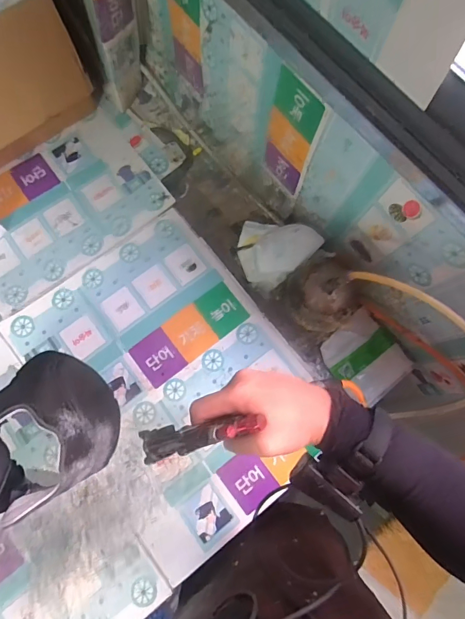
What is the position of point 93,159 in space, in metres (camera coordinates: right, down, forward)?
(-0.283, -0.305, 0.812)

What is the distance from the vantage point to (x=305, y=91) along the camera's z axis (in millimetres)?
515

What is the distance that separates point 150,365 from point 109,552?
302mm

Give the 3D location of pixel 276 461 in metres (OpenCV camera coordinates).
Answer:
(0.074, 0.260, 0.679)

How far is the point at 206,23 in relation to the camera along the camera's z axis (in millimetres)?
595

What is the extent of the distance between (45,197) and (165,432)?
609mm

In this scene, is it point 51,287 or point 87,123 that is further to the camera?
point 87,123

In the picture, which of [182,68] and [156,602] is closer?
[156,602]

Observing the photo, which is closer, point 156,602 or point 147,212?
point 156,602

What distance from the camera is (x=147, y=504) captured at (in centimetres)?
65.6

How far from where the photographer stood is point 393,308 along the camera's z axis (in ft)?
2.200

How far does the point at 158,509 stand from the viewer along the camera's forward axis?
2.148 feet

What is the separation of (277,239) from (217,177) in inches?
8.46

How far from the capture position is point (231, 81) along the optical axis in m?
0.639

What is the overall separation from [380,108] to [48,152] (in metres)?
0.663

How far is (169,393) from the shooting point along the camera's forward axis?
70.3 cm

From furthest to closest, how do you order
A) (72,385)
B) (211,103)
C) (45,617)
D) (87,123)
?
1. (87,123)
2. (211,103)
3. (45,617)
4. (72,385)

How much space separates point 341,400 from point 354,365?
0.355 m

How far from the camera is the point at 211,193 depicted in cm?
79.9

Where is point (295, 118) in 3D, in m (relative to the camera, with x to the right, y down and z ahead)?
(0.089, -0.269, 0.560)

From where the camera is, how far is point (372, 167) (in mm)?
506

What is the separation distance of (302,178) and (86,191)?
0.431 meters

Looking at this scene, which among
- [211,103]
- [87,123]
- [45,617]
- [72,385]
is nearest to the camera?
[72,385]
